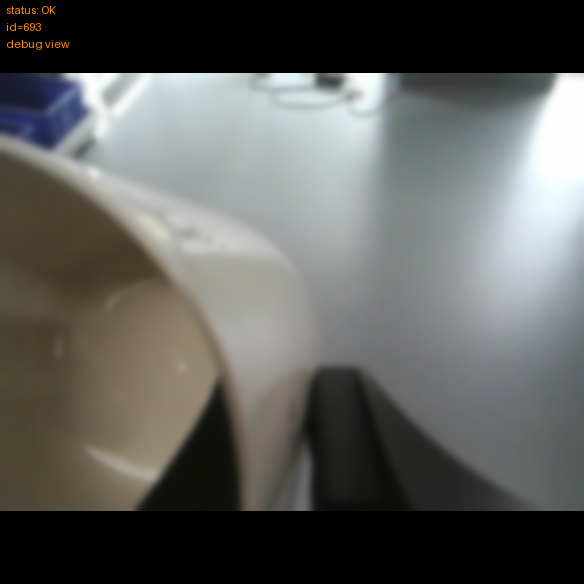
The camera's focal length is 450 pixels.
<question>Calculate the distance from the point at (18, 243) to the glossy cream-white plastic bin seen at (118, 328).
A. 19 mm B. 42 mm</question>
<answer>B.</answer>
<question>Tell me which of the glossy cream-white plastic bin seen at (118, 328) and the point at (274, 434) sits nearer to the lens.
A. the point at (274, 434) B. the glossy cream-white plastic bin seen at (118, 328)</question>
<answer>A.</answer>
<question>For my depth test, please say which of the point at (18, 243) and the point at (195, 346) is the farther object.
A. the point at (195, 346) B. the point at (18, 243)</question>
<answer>A.</answer>
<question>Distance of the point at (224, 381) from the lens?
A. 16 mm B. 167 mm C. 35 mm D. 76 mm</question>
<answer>D.</answer>
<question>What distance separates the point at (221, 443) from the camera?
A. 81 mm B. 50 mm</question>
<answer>A.</answer>
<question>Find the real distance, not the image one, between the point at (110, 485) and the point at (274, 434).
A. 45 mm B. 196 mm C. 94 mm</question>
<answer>C.</answer>
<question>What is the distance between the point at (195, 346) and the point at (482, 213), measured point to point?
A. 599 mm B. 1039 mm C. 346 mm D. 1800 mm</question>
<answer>D.</answer>
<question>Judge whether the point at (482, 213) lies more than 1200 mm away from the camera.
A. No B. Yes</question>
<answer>B.</answer>
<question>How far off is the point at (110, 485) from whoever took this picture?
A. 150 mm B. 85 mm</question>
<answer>A.</answer>
